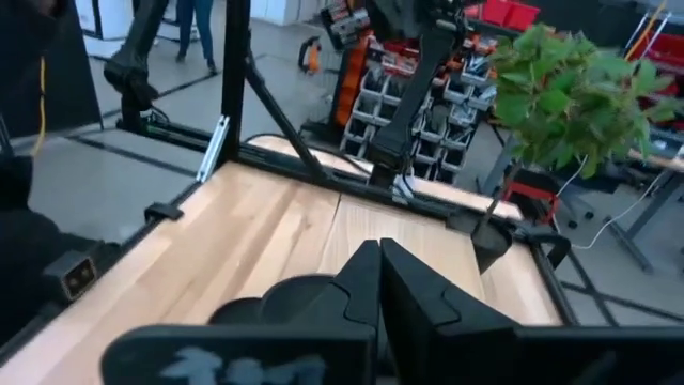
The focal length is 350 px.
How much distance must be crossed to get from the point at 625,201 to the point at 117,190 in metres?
3.737

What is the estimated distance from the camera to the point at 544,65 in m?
0.445

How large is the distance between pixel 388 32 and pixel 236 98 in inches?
16.88

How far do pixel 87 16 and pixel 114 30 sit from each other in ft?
0.681

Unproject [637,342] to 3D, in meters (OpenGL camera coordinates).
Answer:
(0.029, -0.015, -0.034)

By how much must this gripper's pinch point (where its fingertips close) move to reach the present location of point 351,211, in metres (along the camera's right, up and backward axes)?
(0.001, -0.004, -0.378)

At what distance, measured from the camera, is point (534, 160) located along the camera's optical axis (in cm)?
47.5

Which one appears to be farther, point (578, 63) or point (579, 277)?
point (579, 277)

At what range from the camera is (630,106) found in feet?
1.421

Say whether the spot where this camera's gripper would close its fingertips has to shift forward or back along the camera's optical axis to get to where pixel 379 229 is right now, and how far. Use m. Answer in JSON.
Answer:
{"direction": "forward", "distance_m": 0.355}

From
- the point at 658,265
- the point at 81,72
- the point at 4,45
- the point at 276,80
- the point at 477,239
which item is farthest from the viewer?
the point at 276,80

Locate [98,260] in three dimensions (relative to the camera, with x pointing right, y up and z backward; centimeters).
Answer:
(-33.7, -9.0, -47.2)

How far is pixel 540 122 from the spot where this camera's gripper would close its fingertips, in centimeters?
42.2

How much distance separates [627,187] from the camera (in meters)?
2.911

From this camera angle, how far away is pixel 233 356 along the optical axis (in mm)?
35

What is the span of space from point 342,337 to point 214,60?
13.911ft

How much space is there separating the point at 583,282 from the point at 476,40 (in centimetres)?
159.1

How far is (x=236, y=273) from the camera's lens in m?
0.535

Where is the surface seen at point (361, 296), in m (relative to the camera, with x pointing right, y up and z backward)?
(0.004, -0.020, -0.067)

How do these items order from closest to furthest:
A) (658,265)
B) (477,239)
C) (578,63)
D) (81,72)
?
(578,63)
(477,239)
(81,72)
(658,265)

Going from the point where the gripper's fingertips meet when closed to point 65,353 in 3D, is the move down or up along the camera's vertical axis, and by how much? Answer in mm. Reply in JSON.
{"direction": "down", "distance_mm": 160}

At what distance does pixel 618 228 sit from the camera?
263.4 cm

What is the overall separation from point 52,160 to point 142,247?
6.264ft

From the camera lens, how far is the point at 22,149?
1.927m

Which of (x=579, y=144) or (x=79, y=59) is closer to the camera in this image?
(x=579, y=144)

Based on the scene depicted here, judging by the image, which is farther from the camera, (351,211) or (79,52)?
(79,52)

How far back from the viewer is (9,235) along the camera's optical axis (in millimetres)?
707
